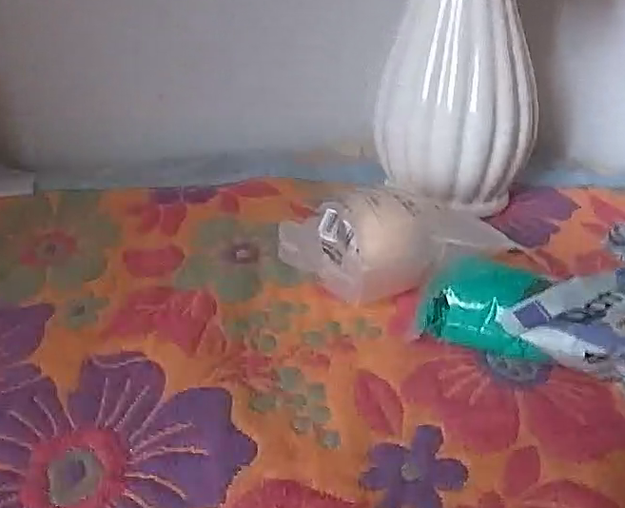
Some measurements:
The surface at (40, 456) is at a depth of 6.8 inches.
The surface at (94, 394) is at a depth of 7.8 inches.
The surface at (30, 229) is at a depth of 12.3 inches.
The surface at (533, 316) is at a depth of 7.3 inches.
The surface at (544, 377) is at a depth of 7.9 inches.
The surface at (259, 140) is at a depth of 16.4 inches.
